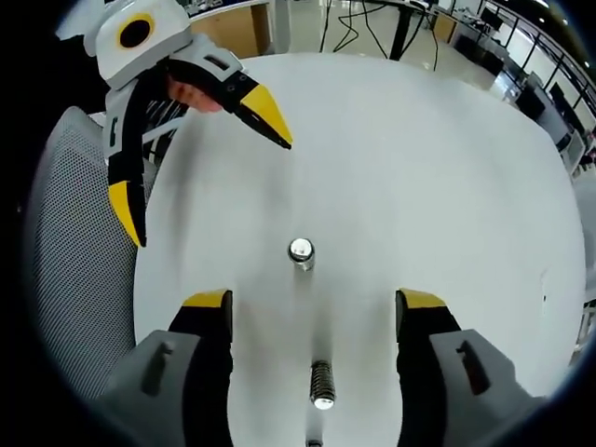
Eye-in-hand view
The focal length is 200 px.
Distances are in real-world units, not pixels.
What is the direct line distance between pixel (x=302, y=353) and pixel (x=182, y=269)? 13.3 centimetres
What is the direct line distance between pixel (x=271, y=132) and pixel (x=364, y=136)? 13.9 centimetres
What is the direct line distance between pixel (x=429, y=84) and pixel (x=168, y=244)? 50.2 centimetres
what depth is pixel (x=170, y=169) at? 21.0 centimetres
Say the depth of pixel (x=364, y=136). 22.1 centimetres
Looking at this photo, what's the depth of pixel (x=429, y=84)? 27.2 centimetres
